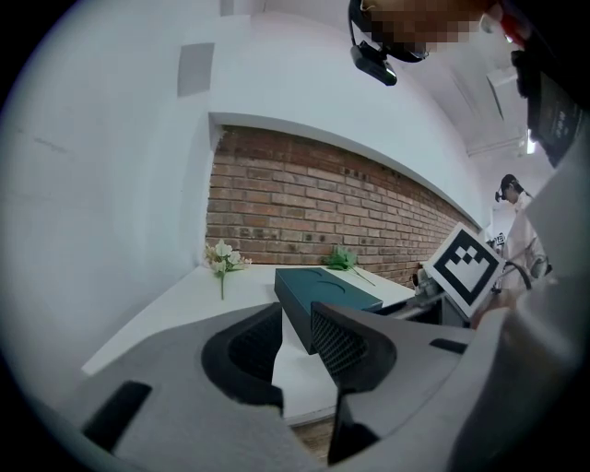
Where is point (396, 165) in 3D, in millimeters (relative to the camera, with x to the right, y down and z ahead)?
(674, -465, 740)

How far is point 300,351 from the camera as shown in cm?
18.0

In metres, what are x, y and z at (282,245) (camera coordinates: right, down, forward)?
(-0.061, 0.050, 0.682)

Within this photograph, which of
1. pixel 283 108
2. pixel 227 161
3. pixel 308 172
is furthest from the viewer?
pixel 308 172

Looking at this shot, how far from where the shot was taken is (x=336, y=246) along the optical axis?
2.364 feet

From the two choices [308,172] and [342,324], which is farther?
[308,172]

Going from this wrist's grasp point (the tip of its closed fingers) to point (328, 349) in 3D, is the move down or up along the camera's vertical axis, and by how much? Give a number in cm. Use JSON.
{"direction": "down", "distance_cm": 2.1}

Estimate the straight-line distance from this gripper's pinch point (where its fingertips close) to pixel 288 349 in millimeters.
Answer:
147

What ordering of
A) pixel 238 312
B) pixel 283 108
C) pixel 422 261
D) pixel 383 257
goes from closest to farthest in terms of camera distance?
pixel 238 312 → pixel 283 108 → pixel 383 257 → pixel 422 261

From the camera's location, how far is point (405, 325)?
51mm

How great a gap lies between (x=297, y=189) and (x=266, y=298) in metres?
0.537

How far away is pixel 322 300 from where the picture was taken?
0.755 ft

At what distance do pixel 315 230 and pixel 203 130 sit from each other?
697mm

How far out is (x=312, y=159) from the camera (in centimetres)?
70.2

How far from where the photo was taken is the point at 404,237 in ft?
3.049

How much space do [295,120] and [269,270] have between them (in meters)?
0.675

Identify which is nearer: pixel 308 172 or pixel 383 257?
pixel 308 172

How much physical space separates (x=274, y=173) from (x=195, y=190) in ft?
1.205

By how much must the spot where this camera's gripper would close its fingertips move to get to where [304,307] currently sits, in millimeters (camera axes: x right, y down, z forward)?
(7, 60, 93)

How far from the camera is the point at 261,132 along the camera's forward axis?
2.030ft

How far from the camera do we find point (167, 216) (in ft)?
1.069

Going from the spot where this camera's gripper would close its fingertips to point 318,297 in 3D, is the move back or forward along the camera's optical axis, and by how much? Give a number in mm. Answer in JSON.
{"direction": "forward", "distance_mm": 129}

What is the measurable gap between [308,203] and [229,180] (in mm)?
409

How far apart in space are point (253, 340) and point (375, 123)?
106.0 centimetres

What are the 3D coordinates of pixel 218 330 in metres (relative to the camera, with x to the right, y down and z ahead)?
(-0.042, 0.052, 0.062)

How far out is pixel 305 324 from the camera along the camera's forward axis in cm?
18.7

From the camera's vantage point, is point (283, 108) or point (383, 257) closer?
point (283, 108)
